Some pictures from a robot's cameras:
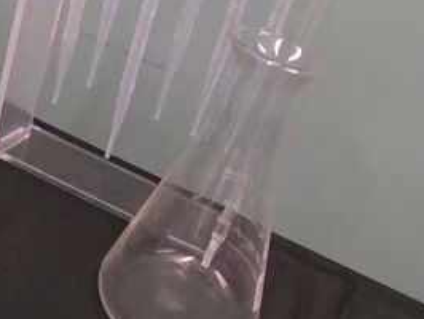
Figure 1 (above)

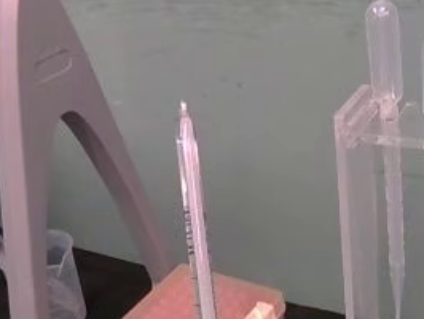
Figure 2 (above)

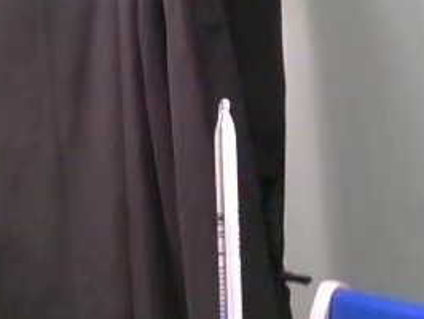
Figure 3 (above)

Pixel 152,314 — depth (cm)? 100.7 centimeters.
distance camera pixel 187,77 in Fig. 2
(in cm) 76.6 centimeters.
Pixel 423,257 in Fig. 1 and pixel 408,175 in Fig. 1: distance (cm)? 9.4 centimeters.
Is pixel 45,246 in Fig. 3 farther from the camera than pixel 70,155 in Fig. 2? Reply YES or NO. YES.
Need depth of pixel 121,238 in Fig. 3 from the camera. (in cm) 111.2 centimeters.
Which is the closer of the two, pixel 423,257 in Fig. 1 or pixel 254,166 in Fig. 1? Pixel 254,166 in Fig. 1.
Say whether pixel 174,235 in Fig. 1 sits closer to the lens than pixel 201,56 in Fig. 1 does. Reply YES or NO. YES.
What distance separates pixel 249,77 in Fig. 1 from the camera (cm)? 26.1 centimeters.
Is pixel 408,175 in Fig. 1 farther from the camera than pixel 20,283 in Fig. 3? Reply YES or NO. NO.
